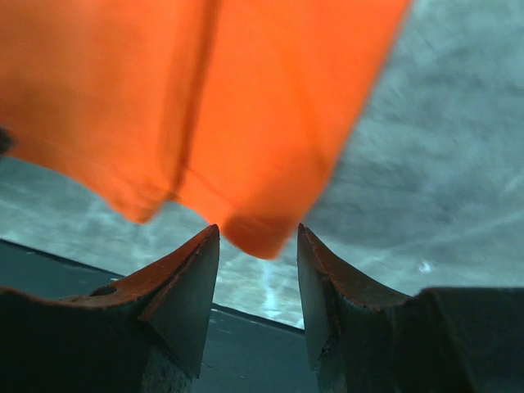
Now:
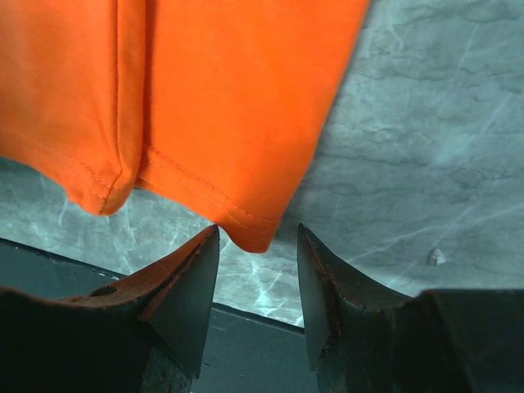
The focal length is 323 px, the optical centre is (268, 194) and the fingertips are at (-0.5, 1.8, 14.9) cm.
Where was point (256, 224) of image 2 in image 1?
[269, 233]
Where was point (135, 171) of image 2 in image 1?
[171, 186]
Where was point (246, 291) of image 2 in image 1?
[254, 295]
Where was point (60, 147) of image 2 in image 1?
[105, 163]
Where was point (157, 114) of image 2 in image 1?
[195, 138]
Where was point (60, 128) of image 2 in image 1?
[109, 147]
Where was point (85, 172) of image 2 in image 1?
[125, 185]
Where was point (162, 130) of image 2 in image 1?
[198, 152]
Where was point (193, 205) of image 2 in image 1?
[213, 216]
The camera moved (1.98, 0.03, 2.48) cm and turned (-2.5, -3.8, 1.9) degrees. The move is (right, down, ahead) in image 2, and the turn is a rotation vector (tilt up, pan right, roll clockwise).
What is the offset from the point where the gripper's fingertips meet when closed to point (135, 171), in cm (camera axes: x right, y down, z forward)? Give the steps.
Same point in image 1: (171, 186)
Lens distortion: small
Without the rotation = (171, 186) rotated by (2.5, 3.8, -1.9) degrees = (193, 175)
Parallax in x = 193 − 135 = 58 px
Pixels from centre = 193 − 268 = -75 px
Depth = (focal length × move right − pixels from centre × move ahead) / parallax = (323 × 1.98 − (-75) × 2.48) / 58 = (639.54 − (-186)) / 58 = 825.54 / 58 = 14.2 cm
Right of the camera = (x − centre x) × depth / focal length = (135 − 268) × 14.2 / 323 = -5.8 cm
Down from the camera = (y − centre y) × depth / focal length = (171 − 194) × 14.2 / 323 = -1.0 cm
From the fingertips = (right, down, depth) − fingertips = (-5.8, -1.0, 14.2) − (-0.5, 1.8, 14.9) = (-5.3, -2.8, -0.7) cm
Between the fingers? no
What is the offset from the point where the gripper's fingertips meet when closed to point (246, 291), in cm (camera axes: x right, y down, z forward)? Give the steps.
Same point in image 1: (254, 295)
Lens distortion: small
Without the rotation = (254, 295) rotated by (2.5, 3.8, -1.9) degrees = (279, 280)
Parallax in x = 279 − 246 = 33 px
Pixels from centre = 279 − 268 = 11 px
Depth = (focal length × move right − pixels from centre × move ahead) / parallax = (323 × 1.98 − 11 × 2.48) / 33 = (639.54 − 27.28) / 33 = 612.26 / 33 = 18.6 cm
Right of the camera = (x − centre x) × depth / focal length = (246 − 268) × 18.6 / 323 = -1.3 cm
Down from the camera = (y − centre y) × depth / focal length = (291 − 194) × 18.6 / 323 = 5.6 cm
From the fingertips = (right, down, depth) − fingertips = (-1.3, 5.6, 18.6) − (-0.5, 1.8, 14.9) = (-0.8, 3.8, 3.7) cm
Between the fingers? no
